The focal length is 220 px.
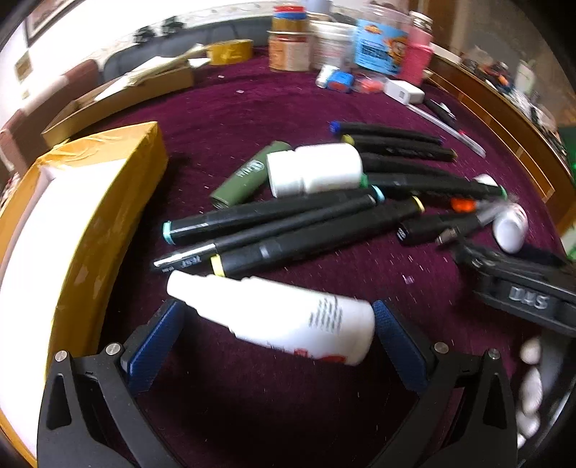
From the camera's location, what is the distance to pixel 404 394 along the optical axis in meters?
0.083

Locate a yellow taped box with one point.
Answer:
(72, 230)

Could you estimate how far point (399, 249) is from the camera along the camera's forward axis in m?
0.132

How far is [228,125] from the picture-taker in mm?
210

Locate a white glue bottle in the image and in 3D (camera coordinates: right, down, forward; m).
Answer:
(274, 317), at (-0.002, 0.033, 0.088)

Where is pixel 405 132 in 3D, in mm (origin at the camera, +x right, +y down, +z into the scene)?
(135, -111, 188)

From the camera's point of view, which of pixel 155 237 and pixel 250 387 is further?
pixel 155 237

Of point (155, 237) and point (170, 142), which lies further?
point (170, 142)

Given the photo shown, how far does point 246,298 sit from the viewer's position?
9.4 cm

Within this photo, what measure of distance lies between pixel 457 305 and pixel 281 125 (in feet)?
0.732

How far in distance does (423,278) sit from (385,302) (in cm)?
4.6

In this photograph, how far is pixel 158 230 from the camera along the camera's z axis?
0.455 ft

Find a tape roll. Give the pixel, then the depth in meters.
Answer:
(230, 52), 0.354 meters

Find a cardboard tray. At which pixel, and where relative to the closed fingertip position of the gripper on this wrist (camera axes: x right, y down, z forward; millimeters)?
[119, 94], offset (-246, -258, 94)

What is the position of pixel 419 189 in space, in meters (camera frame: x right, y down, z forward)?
(0.107, -0.036, 0.140)

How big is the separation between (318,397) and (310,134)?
21.1cm

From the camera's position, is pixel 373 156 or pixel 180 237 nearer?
pixel 180 237

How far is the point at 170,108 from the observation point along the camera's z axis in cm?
24.7

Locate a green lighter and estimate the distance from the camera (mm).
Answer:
(248, 175), 149 mm

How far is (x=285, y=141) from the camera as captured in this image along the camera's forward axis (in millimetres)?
192

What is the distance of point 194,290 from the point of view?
3.92 inches

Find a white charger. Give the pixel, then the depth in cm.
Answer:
(403,90), 25.6 cm

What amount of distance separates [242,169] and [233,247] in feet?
0.214
